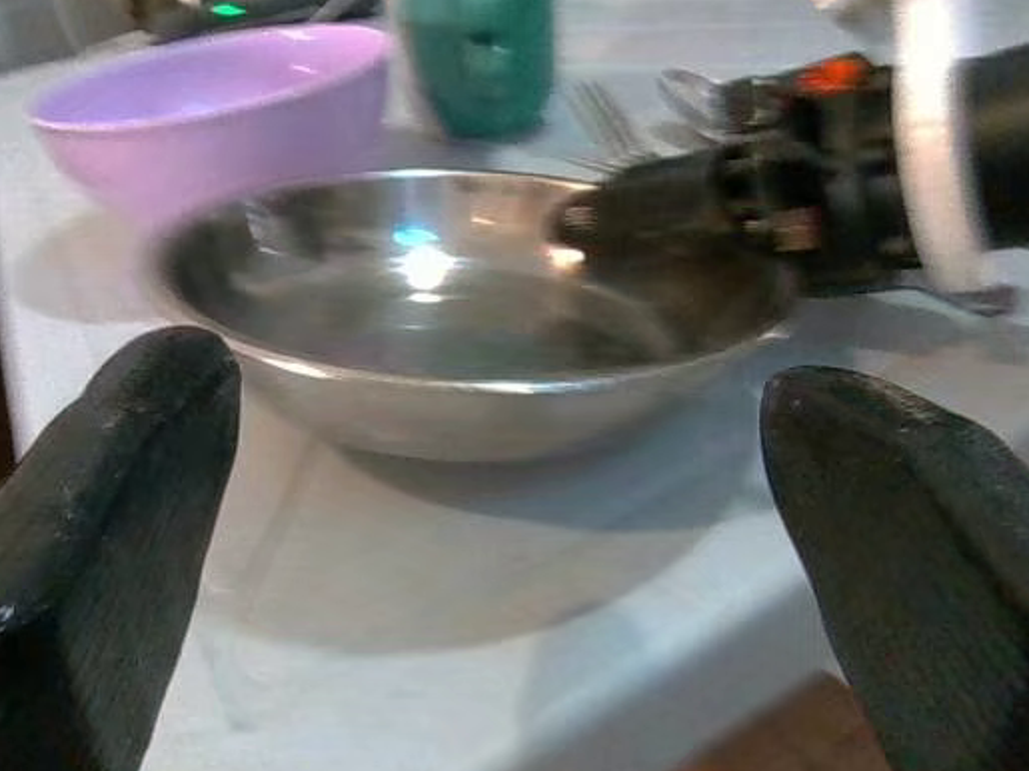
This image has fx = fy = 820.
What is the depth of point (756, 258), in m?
0.212
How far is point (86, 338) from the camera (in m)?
0.283
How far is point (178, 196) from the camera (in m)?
0.287
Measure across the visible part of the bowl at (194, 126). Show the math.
Real span ≈ 12.5 cm
Edges: (61, 168), (387, 67)
Span in pixels = √((387 − 61)² + (168 − 67)²) = 341 px
